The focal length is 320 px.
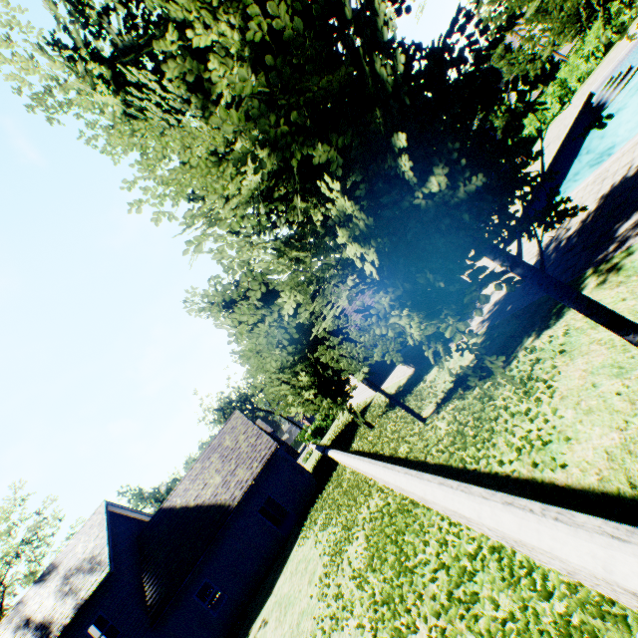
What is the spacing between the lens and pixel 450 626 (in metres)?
4.01

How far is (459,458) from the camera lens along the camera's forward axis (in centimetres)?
627

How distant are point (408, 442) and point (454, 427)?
2323mm

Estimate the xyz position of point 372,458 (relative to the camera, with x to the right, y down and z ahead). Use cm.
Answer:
(203, 530, 1215)

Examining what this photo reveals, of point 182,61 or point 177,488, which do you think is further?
point 177,488

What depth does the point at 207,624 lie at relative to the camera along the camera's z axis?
16.7 m

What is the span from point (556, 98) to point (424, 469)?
32.0 metres

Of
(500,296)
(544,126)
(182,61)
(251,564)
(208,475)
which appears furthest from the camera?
(544,126)

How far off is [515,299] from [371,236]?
327 inches

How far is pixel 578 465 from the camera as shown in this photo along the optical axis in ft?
12.4

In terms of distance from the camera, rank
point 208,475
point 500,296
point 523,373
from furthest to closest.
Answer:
point 208,475 > point 500,296 > point 523,373

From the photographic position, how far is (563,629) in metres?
2.78

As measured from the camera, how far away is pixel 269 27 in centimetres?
277

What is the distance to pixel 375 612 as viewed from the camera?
222 inches

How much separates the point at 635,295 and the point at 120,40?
731 cm

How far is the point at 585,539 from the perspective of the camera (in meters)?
2.25

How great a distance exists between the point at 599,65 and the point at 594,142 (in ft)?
33.7

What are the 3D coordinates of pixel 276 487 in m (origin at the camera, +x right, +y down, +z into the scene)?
(-2.54, 10.13, 19.12)

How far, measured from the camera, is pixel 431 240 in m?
2.49

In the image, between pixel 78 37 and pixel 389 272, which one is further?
pixel 78 37

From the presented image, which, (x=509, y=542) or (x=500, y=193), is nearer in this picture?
(x=500, y=193)

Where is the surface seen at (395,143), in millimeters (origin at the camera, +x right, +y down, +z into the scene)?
(522, -1203, 2182)

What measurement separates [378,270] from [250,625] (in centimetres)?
1726
